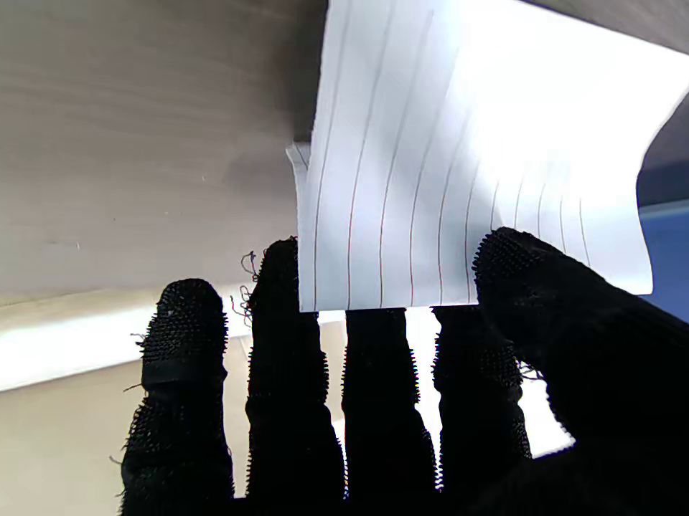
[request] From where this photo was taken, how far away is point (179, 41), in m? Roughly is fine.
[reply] 0.08 meters
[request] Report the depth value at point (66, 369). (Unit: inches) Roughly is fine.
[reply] 16 inches
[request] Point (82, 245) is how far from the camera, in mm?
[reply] 231 millimeters
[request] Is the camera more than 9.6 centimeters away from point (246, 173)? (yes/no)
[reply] Yes
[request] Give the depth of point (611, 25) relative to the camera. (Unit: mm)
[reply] 82 millimeters
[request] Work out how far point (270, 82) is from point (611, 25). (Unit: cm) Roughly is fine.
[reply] 8 centimeters
